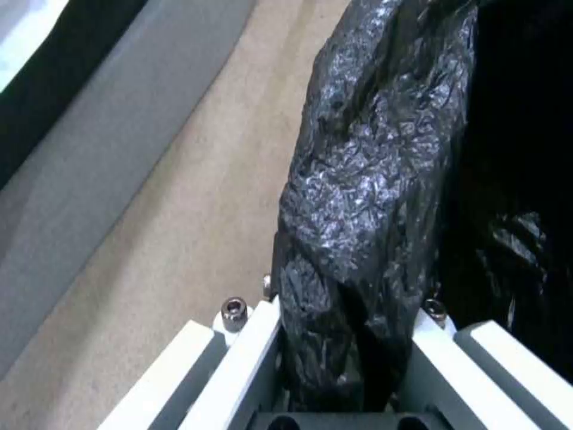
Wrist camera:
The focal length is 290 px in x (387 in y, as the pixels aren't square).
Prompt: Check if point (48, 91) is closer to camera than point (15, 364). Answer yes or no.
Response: yes

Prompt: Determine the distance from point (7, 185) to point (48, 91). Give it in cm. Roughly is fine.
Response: 11 centimetres

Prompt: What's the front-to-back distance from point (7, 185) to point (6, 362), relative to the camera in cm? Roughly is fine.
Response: 8 centimetres

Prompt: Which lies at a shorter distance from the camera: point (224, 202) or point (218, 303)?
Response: point (218, 303)

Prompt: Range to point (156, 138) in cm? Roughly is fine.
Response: 58 centimetres

